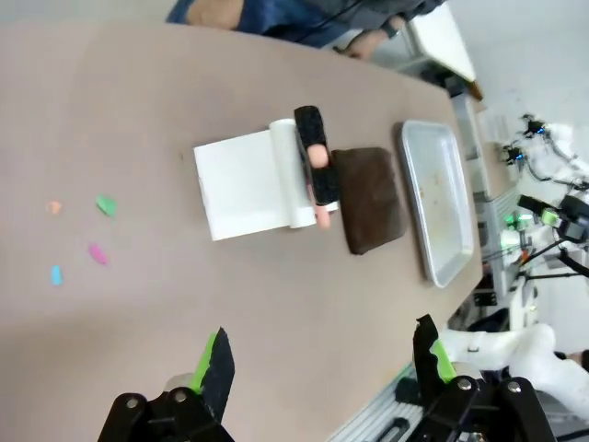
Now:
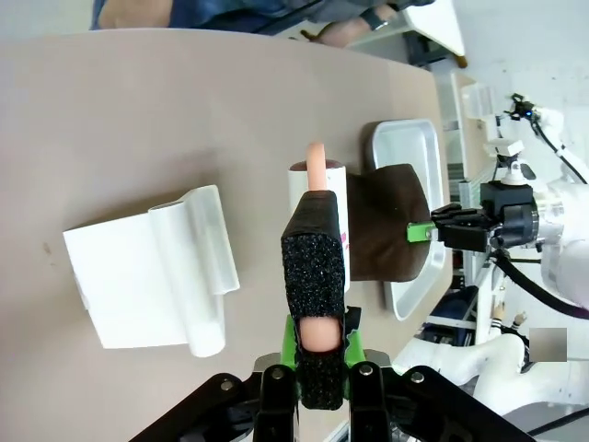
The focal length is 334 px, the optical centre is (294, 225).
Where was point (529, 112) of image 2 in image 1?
[541, 129]
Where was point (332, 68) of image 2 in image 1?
[367, 77]
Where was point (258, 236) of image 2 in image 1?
hidden
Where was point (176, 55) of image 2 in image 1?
[264, 54]
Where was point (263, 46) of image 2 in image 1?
[318, 56]
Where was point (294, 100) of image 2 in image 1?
[342, 96]
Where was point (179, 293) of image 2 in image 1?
[288, 175]
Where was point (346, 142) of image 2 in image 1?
[381, 136]
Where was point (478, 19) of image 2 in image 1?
[489, 52]
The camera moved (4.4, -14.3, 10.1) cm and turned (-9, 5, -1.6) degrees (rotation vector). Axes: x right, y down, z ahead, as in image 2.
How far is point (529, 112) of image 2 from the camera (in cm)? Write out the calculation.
Same point in image 1: (541, 129)
Lens distortion: too large to triangulate
Depth by eye ≈ 133.2 cm
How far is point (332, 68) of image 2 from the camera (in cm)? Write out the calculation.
Same point in image 1: (367, 77)
Lens distortion: too large to triangulate
Depth by eye ≈ 45.1 cm
